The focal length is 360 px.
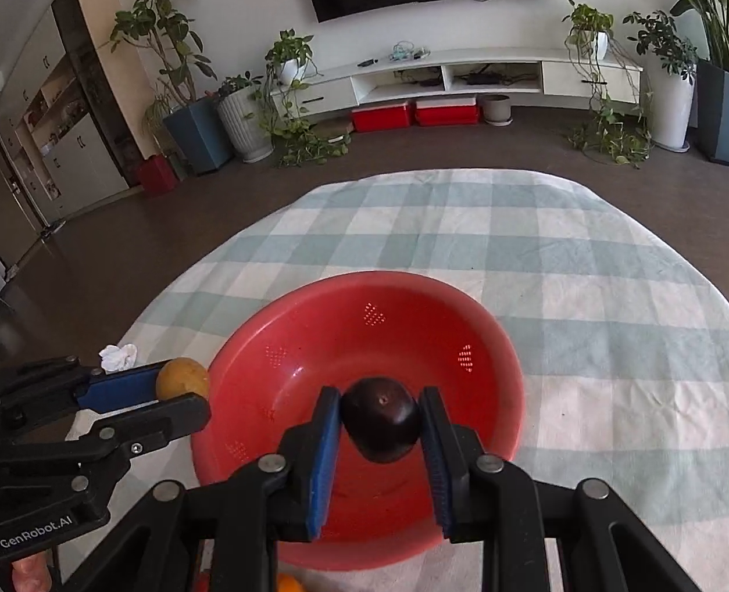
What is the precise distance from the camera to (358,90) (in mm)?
1766

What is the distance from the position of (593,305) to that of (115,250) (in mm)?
2603

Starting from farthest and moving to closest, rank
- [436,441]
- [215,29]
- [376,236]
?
[215,29] > [376,236] > [436,441]

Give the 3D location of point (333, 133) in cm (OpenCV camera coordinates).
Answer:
(-19.3, -99.7, 202.2)

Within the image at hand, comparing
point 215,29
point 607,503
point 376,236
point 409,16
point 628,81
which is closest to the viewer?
point 607,503

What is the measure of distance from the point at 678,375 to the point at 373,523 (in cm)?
24.1

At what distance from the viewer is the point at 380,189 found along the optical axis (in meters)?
0.463

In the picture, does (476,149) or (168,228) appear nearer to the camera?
(476,149)

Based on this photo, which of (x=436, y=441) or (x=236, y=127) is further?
(x=236, y=127)

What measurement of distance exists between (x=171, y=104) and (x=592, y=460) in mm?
3031

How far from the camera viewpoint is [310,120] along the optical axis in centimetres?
202.7

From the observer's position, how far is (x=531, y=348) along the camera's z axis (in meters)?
0.242

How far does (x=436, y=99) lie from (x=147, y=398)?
2.039m

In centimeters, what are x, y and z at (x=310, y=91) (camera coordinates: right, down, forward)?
(-31.0, -115.1, 175.5)

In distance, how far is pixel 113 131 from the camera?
2360mm

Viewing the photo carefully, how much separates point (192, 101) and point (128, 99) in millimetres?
781

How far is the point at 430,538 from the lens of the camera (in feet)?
0.406

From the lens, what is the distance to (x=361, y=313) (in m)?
0.266

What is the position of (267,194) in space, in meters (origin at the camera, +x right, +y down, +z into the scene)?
(-0.510, -0.529, 1.766)

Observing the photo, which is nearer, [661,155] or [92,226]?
[661,155]

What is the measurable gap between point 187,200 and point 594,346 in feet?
8.013

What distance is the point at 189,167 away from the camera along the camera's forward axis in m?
2.537

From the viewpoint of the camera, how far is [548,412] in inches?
8.04
